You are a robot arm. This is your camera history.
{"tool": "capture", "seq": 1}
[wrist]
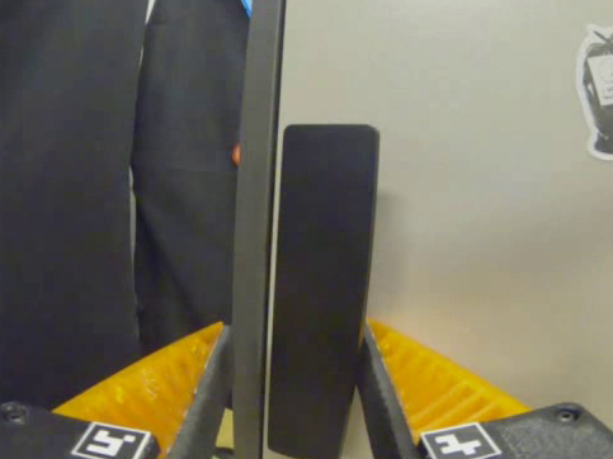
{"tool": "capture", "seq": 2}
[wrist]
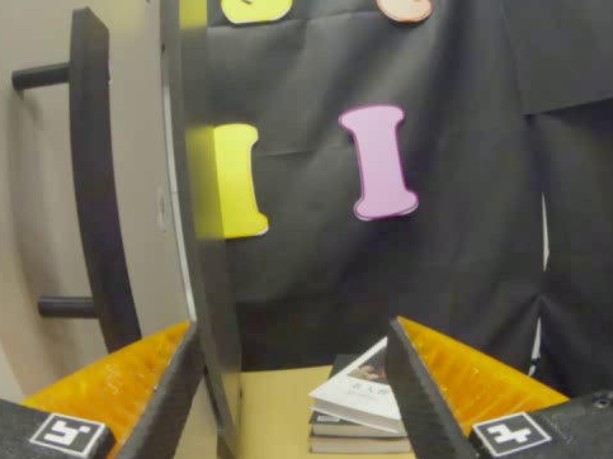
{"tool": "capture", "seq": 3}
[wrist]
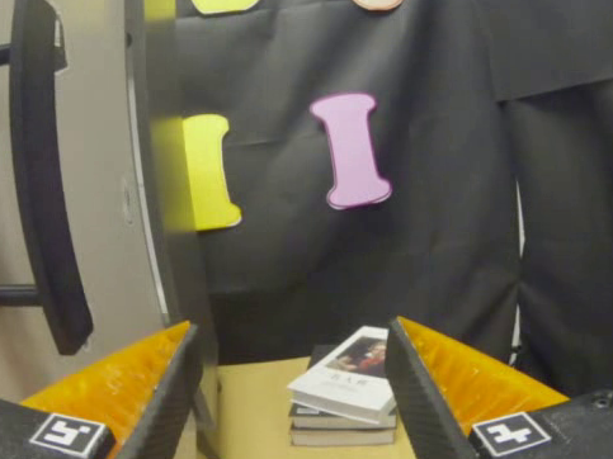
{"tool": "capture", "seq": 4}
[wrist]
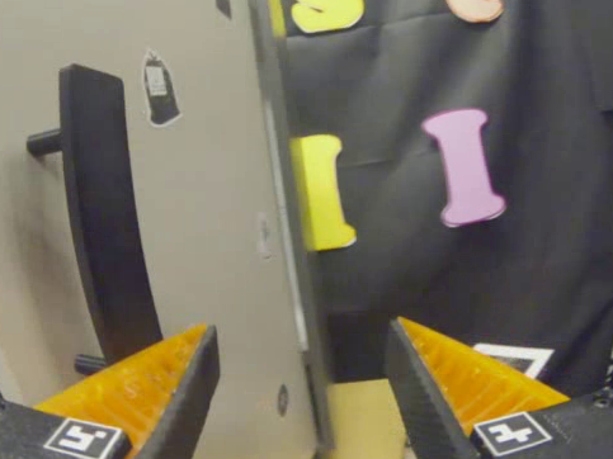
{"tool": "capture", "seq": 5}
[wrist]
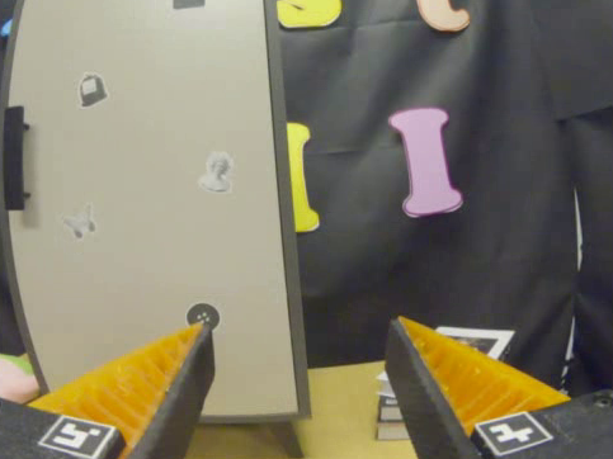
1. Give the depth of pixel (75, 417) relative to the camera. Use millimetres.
It's about 85 mm away.
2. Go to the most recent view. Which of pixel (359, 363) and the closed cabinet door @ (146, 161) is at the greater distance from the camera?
The farther one is pixel (359, 363).
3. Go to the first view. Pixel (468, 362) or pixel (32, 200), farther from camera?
I think pixel (32, 200).
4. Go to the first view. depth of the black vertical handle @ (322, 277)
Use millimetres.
Looks like 126 mm.
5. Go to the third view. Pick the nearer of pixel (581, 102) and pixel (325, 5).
That would be pixel (581, 102).
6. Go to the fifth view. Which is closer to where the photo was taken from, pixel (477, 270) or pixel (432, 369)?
Pixel (432, 369) is nearer the lens.
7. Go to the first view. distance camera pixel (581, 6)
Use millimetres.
Pixel (581, 6) sits about 104 mm away.
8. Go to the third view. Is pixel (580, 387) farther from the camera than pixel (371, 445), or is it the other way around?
Pixel (580, 387) is farther.
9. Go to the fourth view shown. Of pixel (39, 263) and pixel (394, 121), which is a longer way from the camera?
Pixel (394, 121).
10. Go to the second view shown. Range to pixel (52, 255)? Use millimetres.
It's about 150 mm away.
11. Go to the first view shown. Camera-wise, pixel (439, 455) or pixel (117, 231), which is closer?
It looks like pixel (439, 455) is nearer.
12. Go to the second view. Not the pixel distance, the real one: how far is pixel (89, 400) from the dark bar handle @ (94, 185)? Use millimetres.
About 82 mm, straight-line.
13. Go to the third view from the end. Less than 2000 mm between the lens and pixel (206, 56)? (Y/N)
Y
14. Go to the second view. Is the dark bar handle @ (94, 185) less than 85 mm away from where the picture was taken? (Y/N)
N
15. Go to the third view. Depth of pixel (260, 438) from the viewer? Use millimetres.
Looks like 642 mm.
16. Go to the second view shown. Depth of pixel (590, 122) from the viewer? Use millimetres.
Close to 715 mm.
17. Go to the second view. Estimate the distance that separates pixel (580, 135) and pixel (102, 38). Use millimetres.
Roughly 957 mm.
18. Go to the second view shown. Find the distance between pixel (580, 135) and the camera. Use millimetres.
Maybe 755 mm.
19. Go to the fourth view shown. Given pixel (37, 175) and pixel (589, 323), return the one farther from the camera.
Pixel (589, 323).
